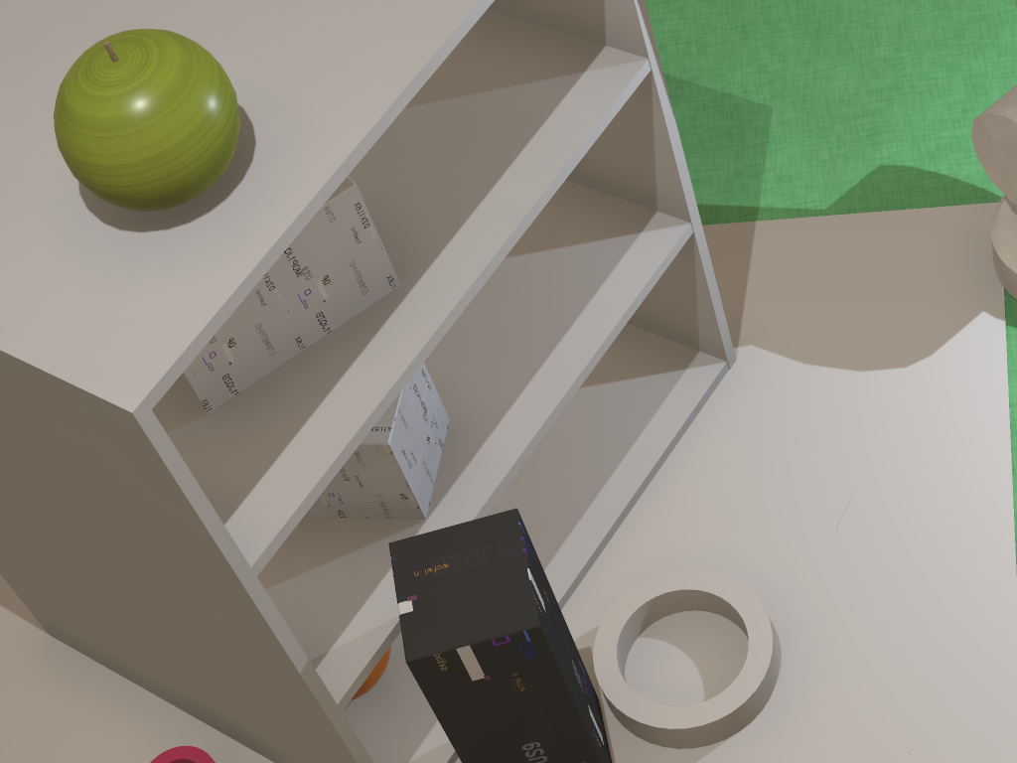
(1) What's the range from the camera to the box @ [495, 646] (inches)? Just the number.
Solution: 40
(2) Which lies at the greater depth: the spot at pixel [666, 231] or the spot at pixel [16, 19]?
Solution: spot at pixel [666, 231]
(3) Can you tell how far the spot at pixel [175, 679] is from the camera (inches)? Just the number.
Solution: 48
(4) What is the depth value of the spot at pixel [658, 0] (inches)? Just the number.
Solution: 61
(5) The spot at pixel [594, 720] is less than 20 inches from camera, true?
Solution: No
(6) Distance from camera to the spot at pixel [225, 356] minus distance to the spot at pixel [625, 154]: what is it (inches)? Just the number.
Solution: -7
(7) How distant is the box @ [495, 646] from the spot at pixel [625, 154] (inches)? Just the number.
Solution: 13
